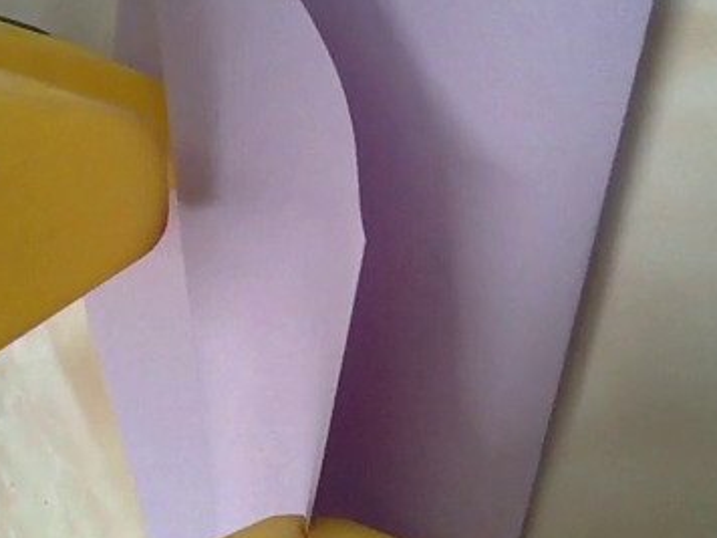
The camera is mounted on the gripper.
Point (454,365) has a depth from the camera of 9 cm.
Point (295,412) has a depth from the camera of 11 cm.
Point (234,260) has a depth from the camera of 12 cm.
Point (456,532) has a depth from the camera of 9 cm.
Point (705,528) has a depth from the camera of 8 cm.
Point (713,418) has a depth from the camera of 7 cm.
